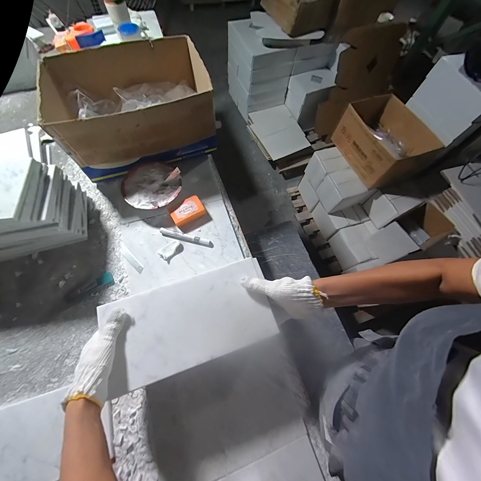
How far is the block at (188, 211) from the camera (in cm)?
59.4
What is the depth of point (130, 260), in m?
0.557
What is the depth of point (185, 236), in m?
0.567
